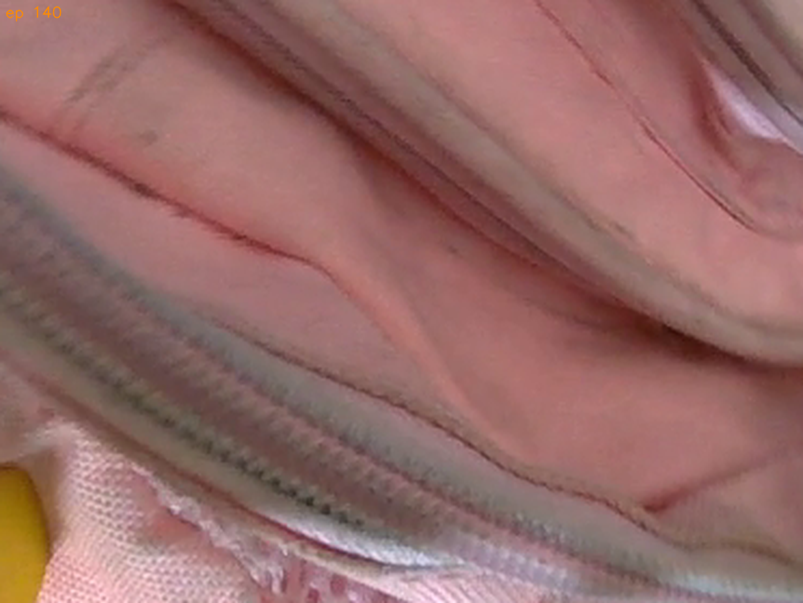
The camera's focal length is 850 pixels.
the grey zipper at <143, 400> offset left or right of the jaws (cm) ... left 3
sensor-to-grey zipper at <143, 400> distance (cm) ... 8
